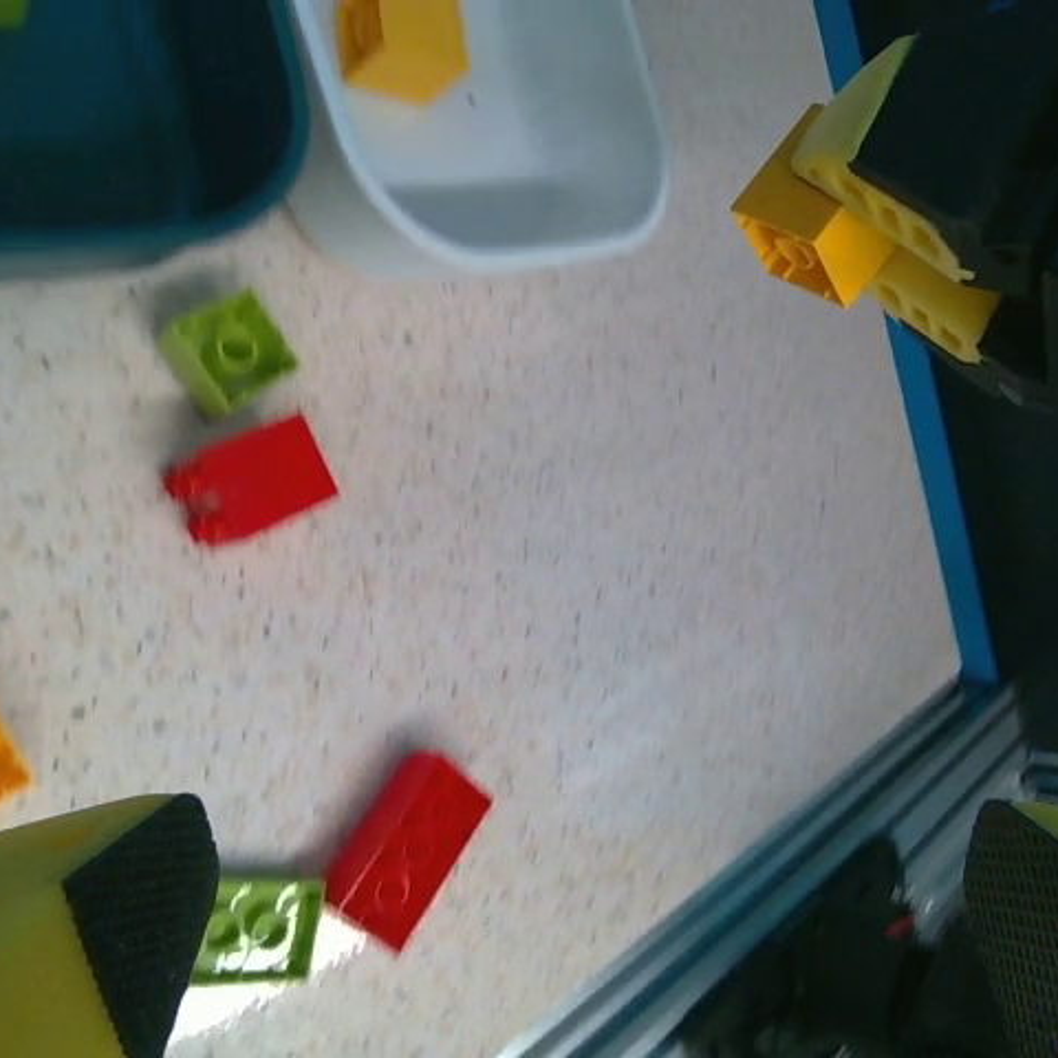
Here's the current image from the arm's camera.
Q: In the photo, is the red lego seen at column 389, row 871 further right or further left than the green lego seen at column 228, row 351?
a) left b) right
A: b
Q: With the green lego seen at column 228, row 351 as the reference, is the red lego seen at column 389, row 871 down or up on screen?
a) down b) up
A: a
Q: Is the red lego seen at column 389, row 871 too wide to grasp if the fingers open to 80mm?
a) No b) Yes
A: a
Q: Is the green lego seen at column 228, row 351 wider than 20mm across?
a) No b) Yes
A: b
